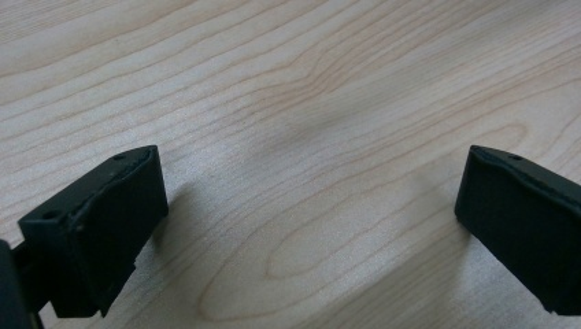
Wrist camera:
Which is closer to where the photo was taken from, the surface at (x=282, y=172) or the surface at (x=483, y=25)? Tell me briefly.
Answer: It looks like the surface at (x=282, y=172) is nearer.
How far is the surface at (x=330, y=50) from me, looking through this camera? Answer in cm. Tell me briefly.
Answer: It's about 13.0 centimetres away.
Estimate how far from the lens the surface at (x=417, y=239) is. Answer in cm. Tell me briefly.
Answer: The camera is 10.3 centimetres from the surface at (x=417, y=239).
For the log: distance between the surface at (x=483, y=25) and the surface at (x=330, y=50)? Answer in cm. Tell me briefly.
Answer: I get 7.4 centimetres.
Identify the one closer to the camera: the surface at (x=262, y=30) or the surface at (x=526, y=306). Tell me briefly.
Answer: The closer one is the surface at (x=526, y=306).
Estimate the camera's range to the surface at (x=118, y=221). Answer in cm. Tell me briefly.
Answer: Roughly 6.2 centimetres from the viewpoint.
